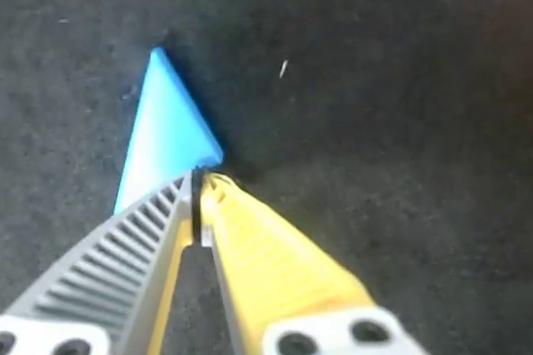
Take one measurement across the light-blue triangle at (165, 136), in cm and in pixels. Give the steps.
Real size: about 2.4 cm
Endpoints: (132, 129), (221, 150)
Size in pixels = sqrt((221 - 132)^2 + (150 - 129)^2) = 91 px
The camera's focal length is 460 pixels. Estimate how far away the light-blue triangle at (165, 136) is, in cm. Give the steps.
Depth = focal length * real size / size in pixels = 460 * 2.4 / 91 = 12.1 cm
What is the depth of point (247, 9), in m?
0.114
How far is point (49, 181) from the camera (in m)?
0.134
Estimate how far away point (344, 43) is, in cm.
11.5
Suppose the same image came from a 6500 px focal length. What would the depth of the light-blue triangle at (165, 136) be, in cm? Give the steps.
Depth = focal length * real size / size in pixels = 6500 * 2.4 / 91 = 171.4 cm
